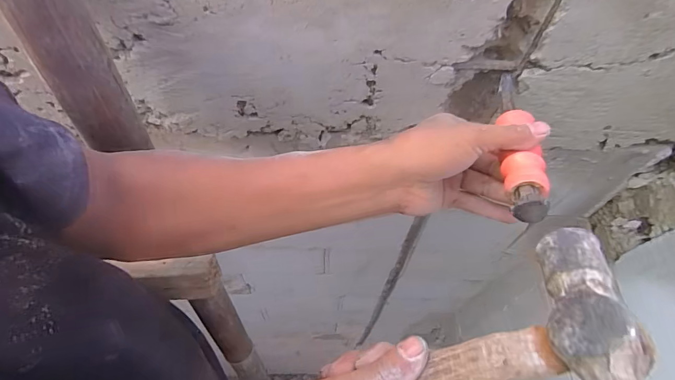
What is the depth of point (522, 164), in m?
0.332
